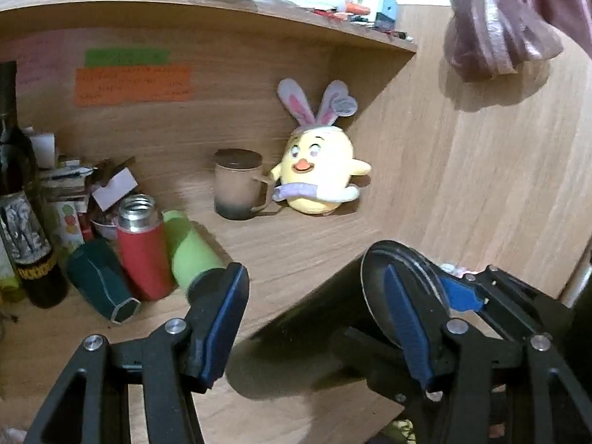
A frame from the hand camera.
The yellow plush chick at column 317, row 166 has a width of 0.16 m.
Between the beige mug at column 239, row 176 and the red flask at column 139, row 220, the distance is 0.24 m.
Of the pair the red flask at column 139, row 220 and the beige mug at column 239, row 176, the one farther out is the beige mug.
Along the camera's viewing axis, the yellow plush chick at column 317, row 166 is 0.55 m out.
